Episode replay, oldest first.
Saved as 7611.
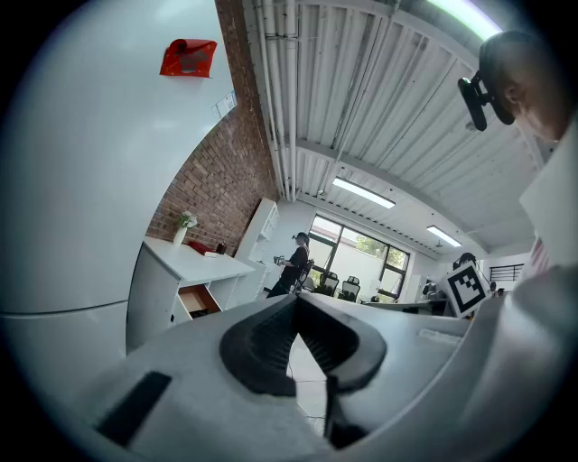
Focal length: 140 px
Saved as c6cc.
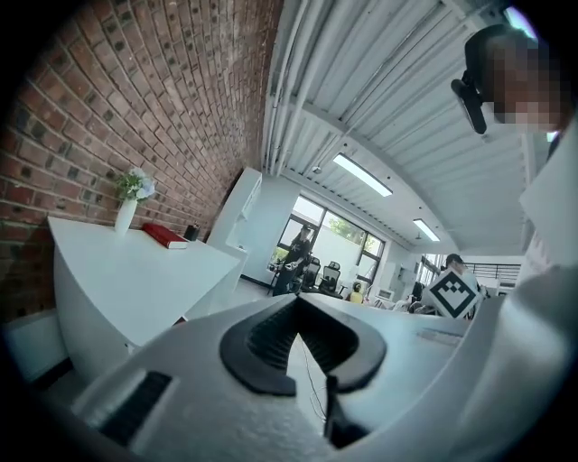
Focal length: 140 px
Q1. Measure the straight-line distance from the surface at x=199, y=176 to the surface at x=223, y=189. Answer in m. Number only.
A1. 0.66

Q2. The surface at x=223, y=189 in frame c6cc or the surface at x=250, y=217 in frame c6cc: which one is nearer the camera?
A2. surface at x=223, y=189 in frame c6cc

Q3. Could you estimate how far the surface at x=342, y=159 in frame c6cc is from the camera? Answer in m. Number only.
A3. 1.80

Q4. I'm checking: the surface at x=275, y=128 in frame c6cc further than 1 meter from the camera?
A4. Yes.

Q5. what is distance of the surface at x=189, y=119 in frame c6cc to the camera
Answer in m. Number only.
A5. 0.56

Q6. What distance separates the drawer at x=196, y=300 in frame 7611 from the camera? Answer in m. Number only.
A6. 0.78

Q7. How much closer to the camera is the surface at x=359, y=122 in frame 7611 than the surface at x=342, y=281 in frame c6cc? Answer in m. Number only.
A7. 2.05

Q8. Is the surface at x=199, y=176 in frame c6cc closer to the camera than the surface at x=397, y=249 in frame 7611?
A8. Yes.

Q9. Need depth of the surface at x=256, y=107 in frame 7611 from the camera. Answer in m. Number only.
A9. 1.28

